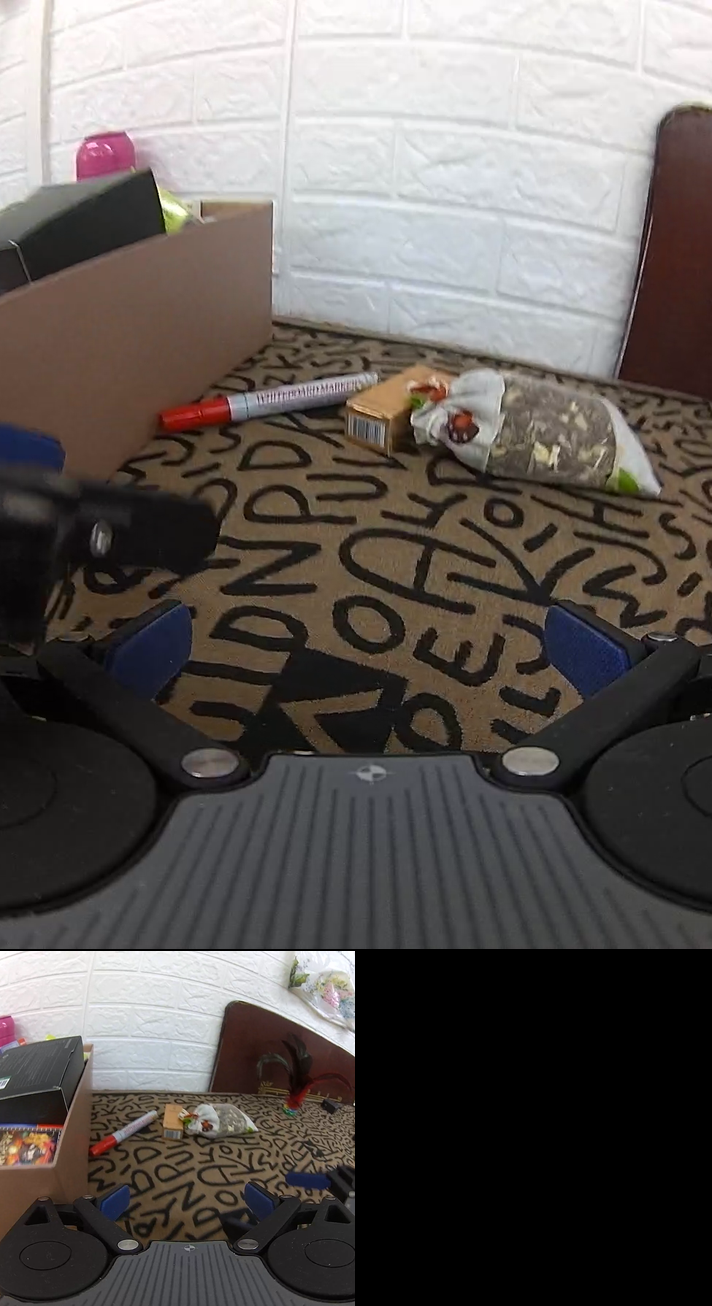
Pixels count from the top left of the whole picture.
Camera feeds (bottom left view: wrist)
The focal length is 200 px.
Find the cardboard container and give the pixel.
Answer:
(76, 1115)

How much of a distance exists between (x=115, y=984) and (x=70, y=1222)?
1.442ft

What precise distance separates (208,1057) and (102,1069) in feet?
0.875

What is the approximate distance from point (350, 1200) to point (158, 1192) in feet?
0.666

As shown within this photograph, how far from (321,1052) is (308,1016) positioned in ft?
0.464

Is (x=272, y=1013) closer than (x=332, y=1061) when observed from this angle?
Yes

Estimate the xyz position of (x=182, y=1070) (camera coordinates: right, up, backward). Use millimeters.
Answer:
(11, 146, -500)

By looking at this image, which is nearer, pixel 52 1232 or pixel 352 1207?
pixel 52 1232

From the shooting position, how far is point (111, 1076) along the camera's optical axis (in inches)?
17.90

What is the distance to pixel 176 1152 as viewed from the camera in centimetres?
29.5

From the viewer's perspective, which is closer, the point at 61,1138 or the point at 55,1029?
the point at 61,1138

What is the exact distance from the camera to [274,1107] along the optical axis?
501mm

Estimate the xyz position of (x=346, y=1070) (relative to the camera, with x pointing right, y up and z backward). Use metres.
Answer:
(0.736, 0.264, -0.637)

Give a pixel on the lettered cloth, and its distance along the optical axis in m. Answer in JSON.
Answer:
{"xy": [180, 1175], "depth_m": 0.259}

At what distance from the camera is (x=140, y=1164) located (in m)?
0.265

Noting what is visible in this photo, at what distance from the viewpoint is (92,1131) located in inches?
12.17

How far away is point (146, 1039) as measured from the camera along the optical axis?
1.411ft

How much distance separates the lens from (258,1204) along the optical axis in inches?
4.28

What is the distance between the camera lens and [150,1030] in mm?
420
